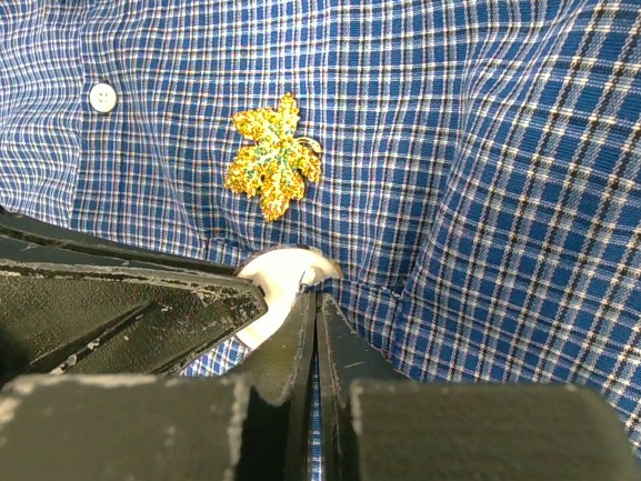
Can you tell how far the spot at (50, 141) is from the camera?
=> The camera sees the spot at (50, 141) at a depth of 21.9 centimetres.
Quick one: depth of the spot at (34, 208)?
=> The spot at (34, 208) appears at a camera distance of 23.1 centimetres.
Is the spot at (121, 30) more than 50 centimetres from where the picture was taken?
=> no
Estimate, in the real 3D scene, the distance from the spot at (121, 30) to the spot at (329, 369).
=> As the crow flies, the spot at (121, 30) to the spot at (329, 369) is 18.4 centimetres.
Determine the distance from the spot at (34, 208) to the spot at (501, 132).
=> The estimated distance from the spot at (501, 132) to the spot at (34, 208) is 23.4 centimetres.
Which one's nearer, the spot at (386, 341) or the spot at (501, 132)?
=> From the camera's viewpoint, the closer of the spot at (386, 341) and the spot at (501, 132) is the spot at (501, 132).
